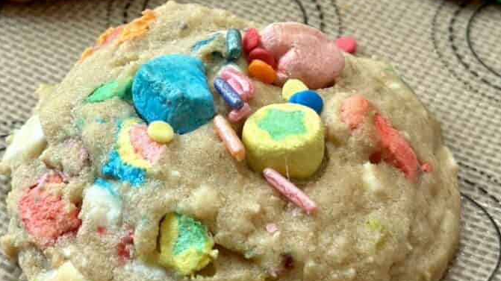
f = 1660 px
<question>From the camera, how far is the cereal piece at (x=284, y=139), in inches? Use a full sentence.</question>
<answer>The cereal piece at (x=284, y=139) is at a depth of 10.1 in.</answer>
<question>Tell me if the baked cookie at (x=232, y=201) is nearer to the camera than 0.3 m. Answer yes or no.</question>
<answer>yes</answer>
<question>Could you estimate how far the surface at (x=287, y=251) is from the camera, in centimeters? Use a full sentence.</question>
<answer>The surface at (x=287, y=251) lies at roughly 25.1 cm from the camera.</answer>
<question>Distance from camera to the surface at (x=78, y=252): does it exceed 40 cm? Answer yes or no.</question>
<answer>no</answer>
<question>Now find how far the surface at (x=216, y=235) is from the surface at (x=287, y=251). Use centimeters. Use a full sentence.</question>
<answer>The distance from the surface at (x=287, y=251) to the surface at (x=216, y=235) is 1.1 cm.</answer>
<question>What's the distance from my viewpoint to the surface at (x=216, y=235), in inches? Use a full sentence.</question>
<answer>The surface at (x=216, y=235) sits 9.9 in from the camera.</answer>
